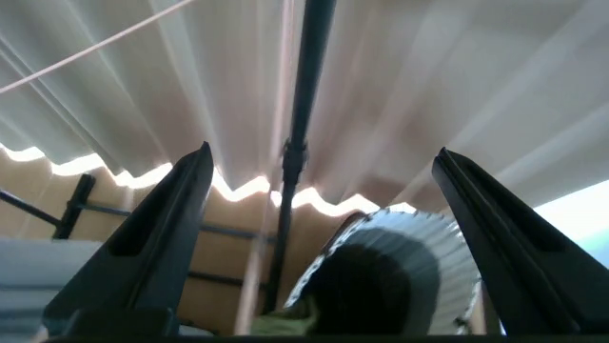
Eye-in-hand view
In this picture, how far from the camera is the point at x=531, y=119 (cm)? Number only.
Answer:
66.4
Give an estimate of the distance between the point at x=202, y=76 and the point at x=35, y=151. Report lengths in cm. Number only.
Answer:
92.4
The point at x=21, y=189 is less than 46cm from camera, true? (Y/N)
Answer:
N
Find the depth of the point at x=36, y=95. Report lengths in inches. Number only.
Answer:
33.5
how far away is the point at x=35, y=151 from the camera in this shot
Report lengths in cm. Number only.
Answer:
112.1
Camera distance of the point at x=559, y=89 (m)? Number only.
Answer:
0.581
